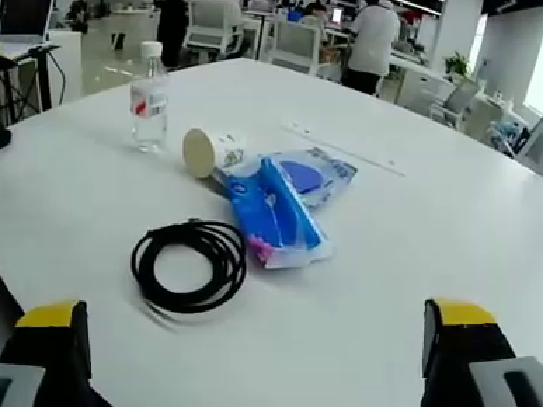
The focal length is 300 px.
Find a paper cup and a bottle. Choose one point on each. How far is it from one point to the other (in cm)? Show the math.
Paper cup: pixel (206, 150), depth ≈ 40.4 cm
Bottle: pixel (150, 90), depth ≈ 41.5 cm
Gap across the image ≈ 13.1 cm
Depth gap = 41.5 - 40.4 = 1.1 cm
Distance = sqrt(gap across the image^2 + depth gap^2) = sqrt(13.1^2 + 1.1^2) = 13.1 cm
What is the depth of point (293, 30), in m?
2.39
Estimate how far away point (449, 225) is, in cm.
42.5
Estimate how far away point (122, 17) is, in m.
4.62
